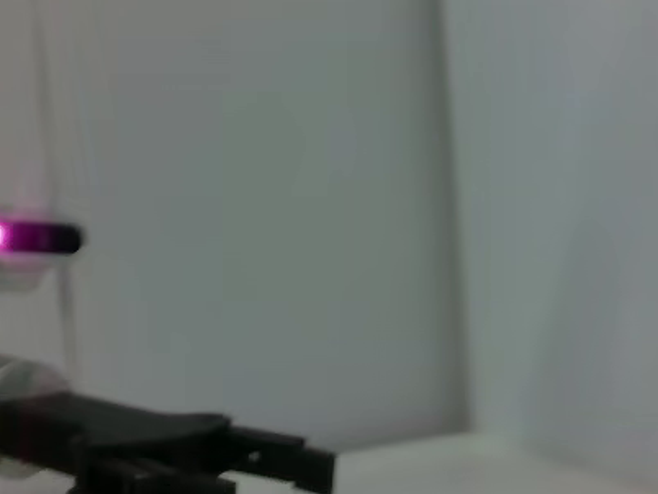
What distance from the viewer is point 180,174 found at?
32.98 inches

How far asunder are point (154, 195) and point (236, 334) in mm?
141

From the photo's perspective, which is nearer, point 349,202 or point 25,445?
point 25,445

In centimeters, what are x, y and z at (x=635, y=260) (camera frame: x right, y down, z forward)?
(22.9, 1.1, 74.2)

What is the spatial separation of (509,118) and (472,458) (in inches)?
11.69

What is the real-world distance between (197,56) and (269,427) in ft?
1.086

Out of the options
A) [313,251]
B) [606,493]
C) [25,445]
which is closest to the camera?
[25,445]

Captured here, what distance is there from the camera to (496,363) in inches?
36.34

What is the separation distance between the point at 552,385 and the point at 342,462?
19.2 centimetres

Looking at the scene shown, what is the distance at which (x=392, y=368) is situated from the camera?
93.9cm

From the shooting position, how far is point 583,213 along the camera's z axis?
0.789m

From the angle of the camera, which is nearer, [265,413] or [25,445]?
[25,445]

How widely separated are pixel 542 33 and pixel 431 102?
0.153 metres

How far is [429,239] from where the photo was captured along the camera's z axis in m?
0.949

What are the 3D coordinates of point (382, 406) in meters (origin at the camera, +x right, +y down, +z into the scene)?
(0.051, 0.152, 0.937)

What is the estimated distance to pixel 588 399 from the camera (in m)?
0.808

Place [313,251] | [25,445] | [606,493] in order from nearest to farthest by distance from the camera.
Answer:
[25,445] → [606,493] → [313,251]

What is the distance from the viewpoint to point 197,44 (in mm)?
839

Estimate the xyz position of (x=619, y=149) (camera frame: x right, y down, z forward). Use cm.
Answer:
(21.7, -7.3, 74.5)

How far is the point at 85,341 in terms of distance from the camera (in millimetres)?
811

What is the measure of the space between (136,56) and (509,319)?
0.398 m

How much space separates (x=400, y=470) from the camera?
821 mm
